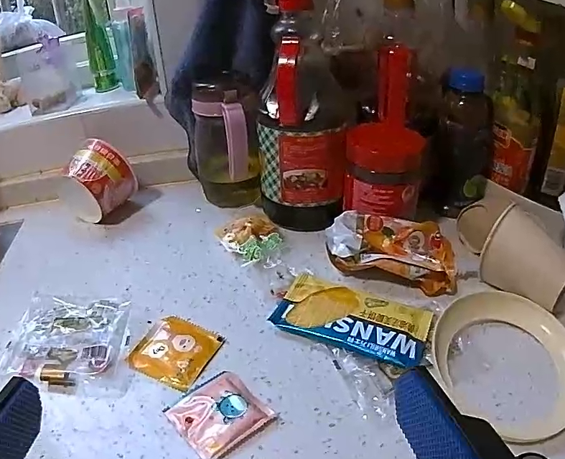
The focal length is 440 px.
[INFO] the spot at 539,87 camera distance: 0.440 metres
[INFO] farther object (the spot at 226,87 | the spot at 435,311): the spot at 226,87
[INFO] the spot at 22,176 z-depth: 0.556 metres
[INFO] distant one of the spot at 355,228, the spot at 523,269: the spot at 355,228
